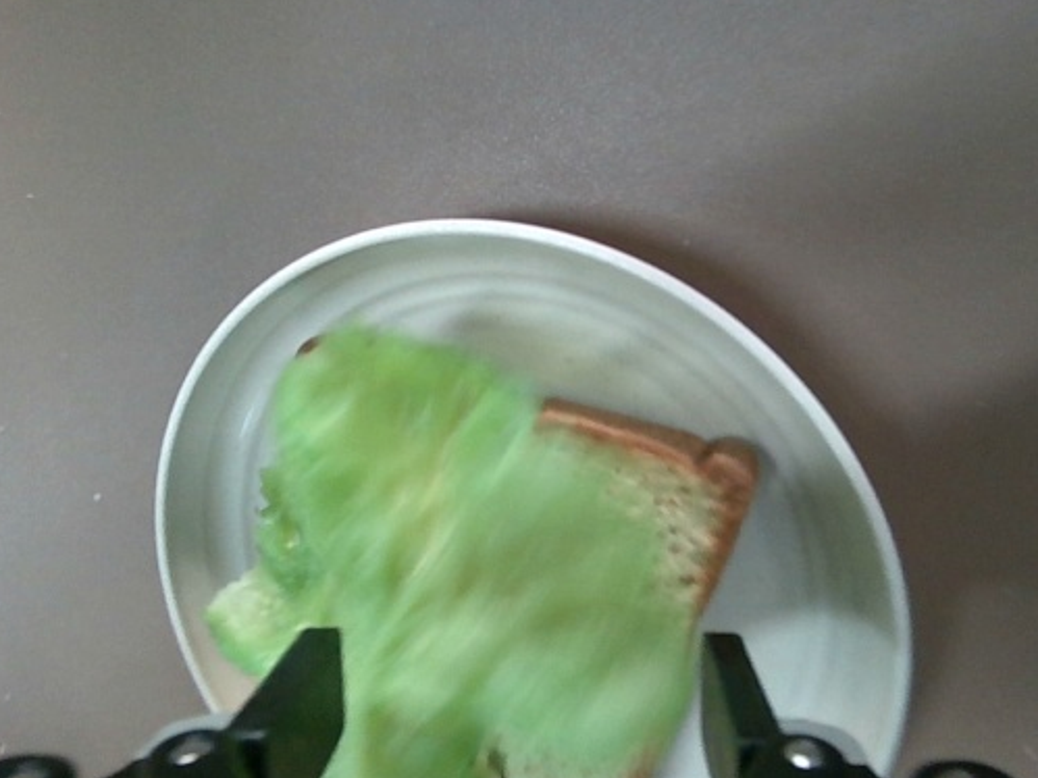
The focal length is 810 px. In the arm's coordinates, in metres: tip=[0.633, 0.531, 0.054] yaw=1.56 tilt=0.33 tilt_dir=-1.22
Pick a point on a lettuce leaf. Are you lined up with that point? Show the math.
Lettuce leaf: at (464, 568)
Going straight down, the gripper lands at: (562, 613)
Offset right in the picture ≈ -0.022 m
Offset up in the picture ≈ 0.011 m
Picture right, in the arm's axes = (cos(yaw), sin(yaw)) = (cos(1.56), sin(1.56)) = (0.011, 1.000)
Picture up, in the arm's axes = (-sin(yaw), cos(yaw)) = (-1.000, 0.011)
Move = offset right × picture right + offset up × picture up = -0.022 × (0.011, 1.000) + 0.011 × (-1.000, 0.011) = (-0.011, -0.022) m
Goal = tip + move = (0.633, 0.531) + (-0.011, -0.022) = (0.622, 0.509) m
Distance to move = √((-0.011)² + (-0.022)²) = 0.025 m
Lined up (within 0.02 m)? 0.025 ≥ 0.02, so no
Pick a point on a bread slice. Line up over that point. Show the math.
Bread slice: at (670, 496)
Going straight down, the gripper lands at: (562, 613)
Offset right in the picture ≈ 0.022 m
Offset up in the picture ≈ 0.026 m
Picture right, in the arm's axes = (cos(yaw), sin(yaw)) = (cos(1.56), sin(1.56)) = (0.011, 1.000)
Picture up, in the arm's axes = (-sin(yaw), cos(yaw)) = (-1.000, 0.011)
Move = offset right × picture right + offset up × picture up = 0.022 × (0.011, 1.000) + 0.026 × (-1.000, 0.011) = (-0.026, 0.022) m
Goal = tip + move = (0.633, 0.531) + (-0.026, 0.022) = (0.607, 0.553) m
Distance to move = √((-0.026)² + 0.022²) = 0.034 m
Lined up to begin with (within 0.02 m)? 0.034 ≥ 0.02, so no
